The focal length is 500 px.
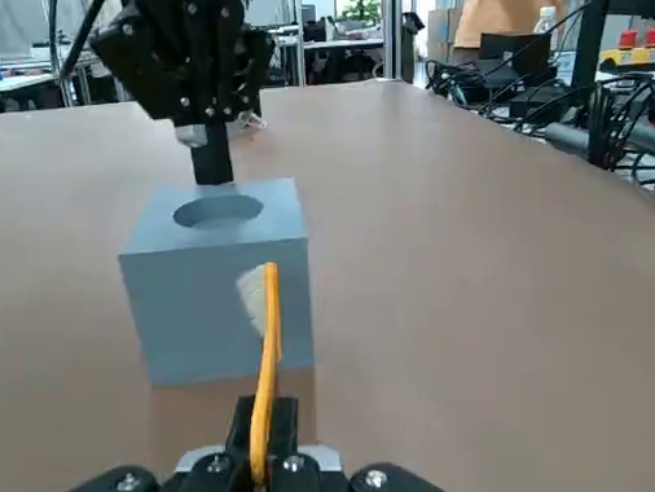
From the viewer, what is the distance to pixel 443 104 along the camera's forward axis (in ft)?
3.267

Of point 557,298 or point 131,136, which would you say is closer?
point 557,298

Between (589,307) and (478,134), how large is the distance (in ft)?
1.585

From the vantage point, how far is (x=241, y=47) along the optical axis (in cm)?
32.2

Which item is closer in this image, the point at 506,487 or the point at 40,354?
the point at 506,487

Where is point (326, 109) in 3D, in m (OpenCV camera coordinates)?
(-0.002, -0.279, 1.026)

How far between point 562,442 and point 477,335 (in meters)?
0.083

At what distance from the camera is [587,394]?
251 millimetres

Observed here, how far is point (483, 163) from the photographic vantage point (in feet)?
2.014

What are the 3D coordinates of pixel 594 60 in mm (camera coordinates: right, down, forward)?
(517, -361, 995)

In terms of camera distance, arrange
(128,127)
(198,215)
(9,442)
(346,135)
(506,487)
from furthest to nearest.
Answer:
1. (128,127)
2. (346,135)
3. (198,215)
4. (9,442)
5. (506,487)

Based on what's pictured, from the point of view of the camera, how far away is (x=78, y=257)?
42.5 cm

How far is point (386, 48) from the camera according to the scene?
136.5cm

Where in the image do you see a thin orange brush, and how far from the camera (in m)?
(266, 365), 0.154 m

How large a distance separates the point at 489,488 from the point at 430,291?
156 mm

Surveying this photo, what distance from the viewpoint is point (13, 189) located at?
623 mm

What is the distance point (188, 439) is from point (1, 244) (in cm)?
34.6

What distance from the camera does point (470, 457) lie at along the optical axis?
21.8 cm
